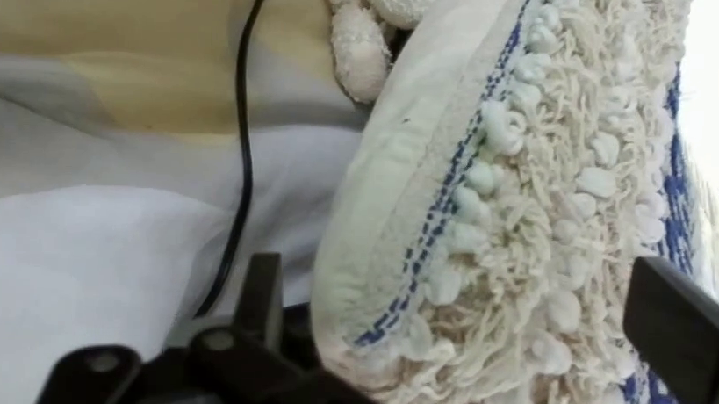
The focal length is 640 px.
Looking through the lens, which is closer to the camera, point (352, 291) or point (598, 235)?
point (352, 291)

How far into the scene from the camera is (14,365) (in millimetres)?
211

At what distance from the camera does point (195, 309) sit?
0.934 feet

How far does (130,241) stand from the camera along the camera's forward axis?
9.99 inches

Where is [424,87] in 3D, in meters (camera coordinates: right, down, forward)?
(0.024, -0.043, 0.245)

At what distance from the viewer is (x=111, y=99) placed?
272mm

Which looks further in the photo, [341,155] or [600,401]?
[341,155]

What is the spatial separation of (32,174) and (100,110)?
1.81 inches

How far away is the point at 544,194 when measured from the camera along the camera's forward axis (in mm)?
217

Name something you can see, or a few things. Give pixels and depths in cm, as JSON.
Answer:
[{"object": "pillow", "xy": [545, 229], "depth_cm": 20.2}]

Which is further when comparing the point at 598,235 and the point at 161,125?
the point at 161,125

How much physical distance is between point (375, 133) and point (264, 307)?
0.405ft

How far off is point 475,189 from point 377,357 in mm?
71

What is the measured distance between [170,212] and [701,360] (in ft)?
0.673

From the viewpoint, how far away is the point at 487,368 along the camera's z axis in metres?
0.177

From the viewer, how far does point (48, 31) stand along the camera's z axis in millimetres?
263

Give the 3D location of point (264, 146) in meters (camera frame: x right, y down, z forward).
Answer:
(-0.048, -0.028, 0.323)

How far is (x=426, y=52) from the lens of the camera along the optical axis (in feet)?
0.893
